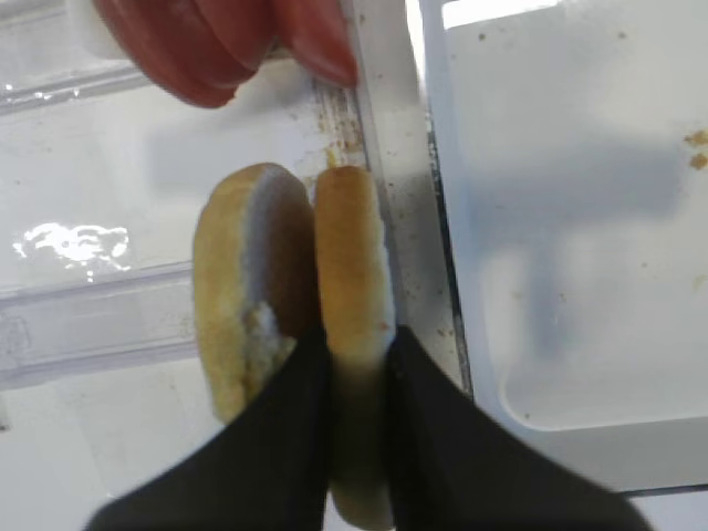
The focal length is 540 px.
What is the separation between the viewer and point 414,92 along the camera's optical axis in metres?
0.180

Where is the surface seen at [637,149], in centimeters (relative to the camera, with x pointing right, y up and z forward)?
(9.0, 2.9, 17.4)

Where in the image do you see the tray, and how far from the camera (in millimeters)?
(574, 287), 186 millimeters

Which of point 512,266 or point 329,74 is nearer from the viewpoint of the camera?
point 329,74

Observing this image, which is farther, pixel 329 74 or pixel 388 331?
pixel 329 74

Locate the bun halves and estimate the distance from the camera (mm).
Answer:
(352,278), 104 mm

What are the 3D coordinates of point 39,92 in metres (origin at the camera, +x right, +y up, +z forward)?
(-0.112, 0.052, 0.193)

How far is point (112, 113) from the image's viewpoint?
0.632 feet

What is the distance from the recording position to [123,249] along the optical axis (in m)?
0.203

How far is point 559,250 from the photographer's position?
0.184 meters

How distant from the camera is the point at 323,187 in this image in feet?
0.381

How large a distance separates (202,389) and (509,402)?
11.6cm

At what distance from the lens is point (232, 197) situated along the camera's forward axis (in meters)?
0.124

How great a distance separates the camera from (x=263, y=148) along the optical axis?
0.623 feet

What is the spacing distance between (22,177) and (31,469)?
0.405ft

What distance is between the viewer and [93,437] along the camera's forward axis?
22.2cm

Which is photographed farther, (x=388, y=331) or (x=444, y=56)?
(x=444, y=56)

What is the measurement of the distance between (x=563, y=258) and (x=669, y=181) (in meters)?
0.040

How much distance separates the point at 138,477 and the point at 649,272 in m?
0.210
